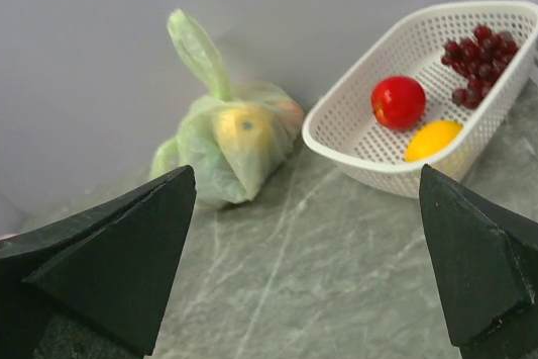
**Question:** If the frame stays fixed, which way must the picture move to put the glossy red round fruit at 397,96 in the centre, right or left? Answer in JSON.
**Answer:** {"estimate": "left"}

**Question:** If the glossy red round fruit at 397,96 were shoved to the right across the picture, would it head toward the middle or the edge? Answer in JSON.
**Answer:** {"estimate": "the edge"}

